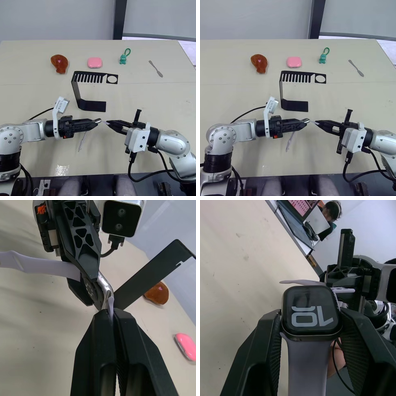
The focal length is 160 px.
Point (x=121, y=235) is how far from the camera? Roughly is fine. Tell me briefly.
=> Looks like 19 centimeters.
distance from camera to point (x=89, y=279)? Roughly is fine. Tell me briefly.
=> Its depth is about 10 centimeters.
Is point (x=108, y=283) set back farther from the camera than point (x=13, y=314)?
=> no
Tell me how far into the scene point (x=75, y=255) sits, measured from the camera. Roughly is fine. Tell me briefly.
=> 11 centimeters.
